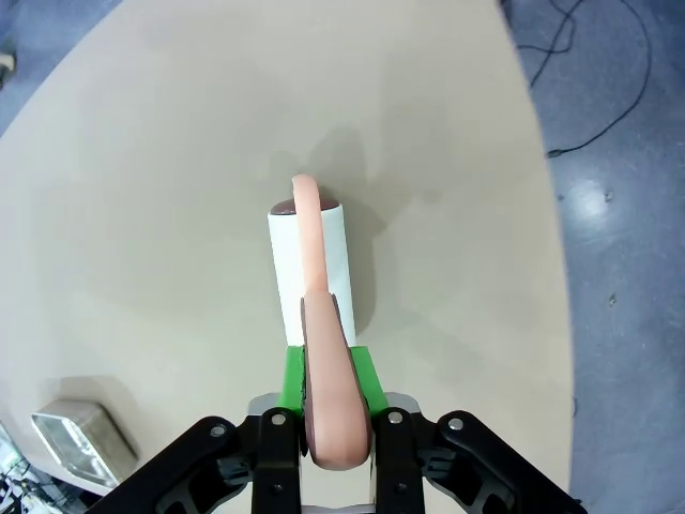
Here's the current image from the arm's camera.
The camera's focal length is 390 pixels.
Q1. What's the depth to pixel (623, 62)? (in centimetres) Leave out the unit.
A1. 75.1

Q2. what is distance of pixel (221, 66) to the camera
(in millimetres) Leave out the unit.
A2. 237

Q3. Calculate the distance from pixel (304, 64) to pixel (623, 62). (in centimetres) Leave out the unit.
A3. 102.3

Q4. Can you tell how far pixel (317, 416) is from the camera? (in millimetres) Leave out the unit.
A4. 107

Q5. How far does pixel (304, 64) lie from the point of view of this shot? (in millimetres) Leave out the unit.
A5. 224

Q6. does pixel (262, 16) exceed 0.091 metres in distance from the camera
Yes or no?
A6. Yes.

